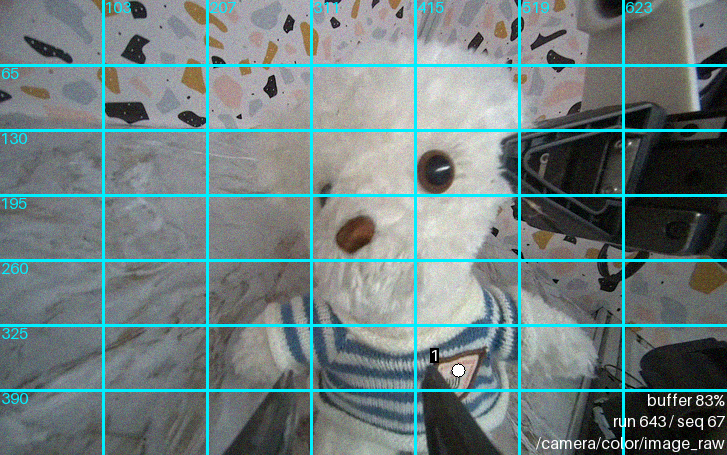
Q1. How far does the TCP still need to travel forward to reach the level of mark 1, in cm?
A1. around 4.0 centimeters

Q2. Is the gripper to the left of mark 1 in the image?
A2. yes

